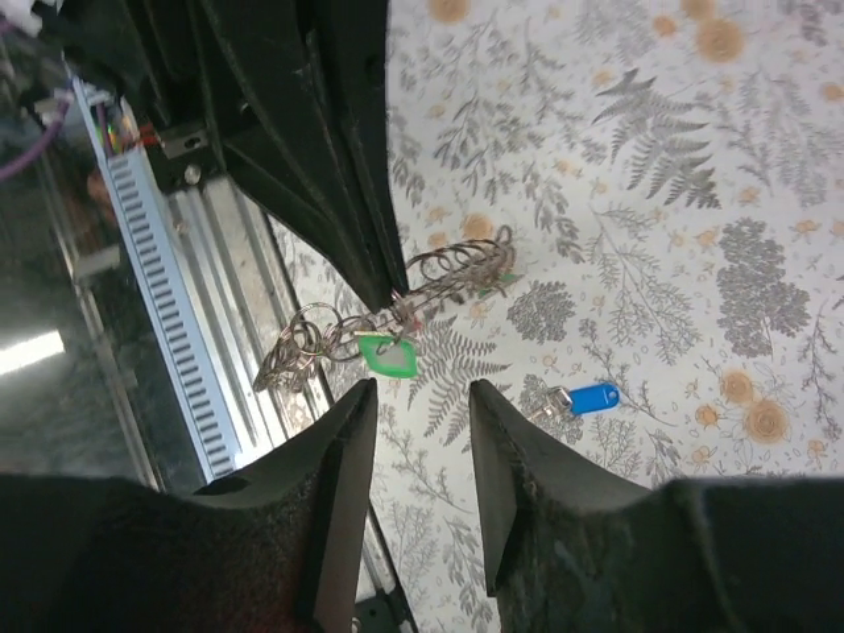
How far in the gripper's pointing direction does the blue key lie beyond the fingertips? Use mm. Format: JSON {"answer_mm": 169}
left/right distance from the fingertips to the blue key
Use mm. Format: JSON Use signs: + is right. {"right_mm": 159}
